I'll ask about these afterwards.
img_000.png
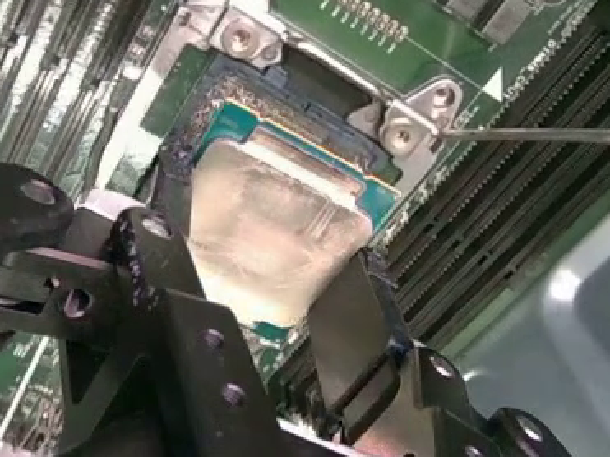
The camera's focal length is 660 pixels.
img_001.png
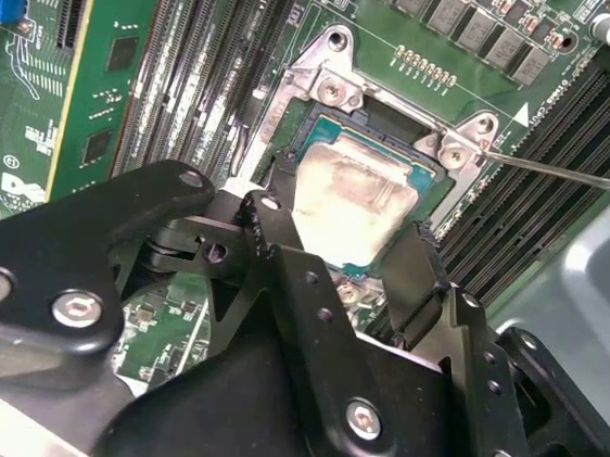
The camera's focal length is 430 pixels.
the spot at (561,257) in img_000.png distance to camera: 198 mm.
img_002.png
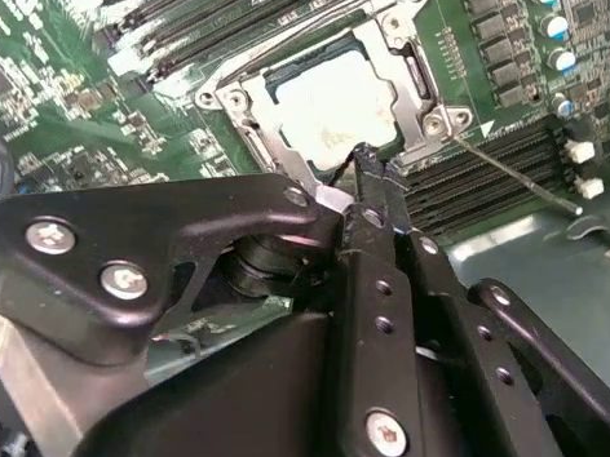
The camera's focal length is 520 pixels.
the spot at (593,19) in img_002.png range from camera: 194 mm.
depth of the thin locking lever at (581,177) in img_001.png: 149 mm.
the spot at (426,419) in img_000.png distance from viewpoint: 102 mm.
